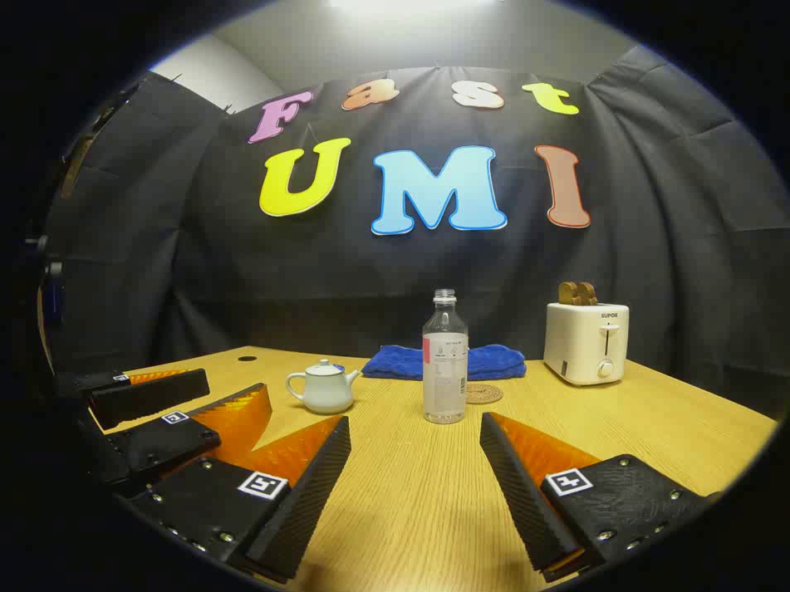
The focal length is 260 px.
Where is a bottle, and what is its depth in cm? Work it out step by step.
Position in the image: (446, 339)
Opposite edges: (423, 356), (468, 356)
Apparent span = 468 - 423 = 45 px
Real span ~ 5.4 cm
Depth = focal length * real span / apparent span = 260 * 5.4 / 45 = 31.2 cm
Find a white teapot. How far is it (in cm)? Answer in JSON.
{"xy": [328, 387], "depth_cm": 32.9}
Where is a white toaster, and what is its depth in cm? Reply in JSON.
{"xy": [586, 329], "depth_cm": 36.5}
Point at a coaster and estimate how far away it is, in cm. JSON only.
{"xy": [483, 393], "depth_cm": 40.3}
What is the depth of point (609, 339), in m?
0.347
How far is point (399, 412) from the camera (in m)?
0.353
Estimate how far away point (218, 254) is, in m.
0.649
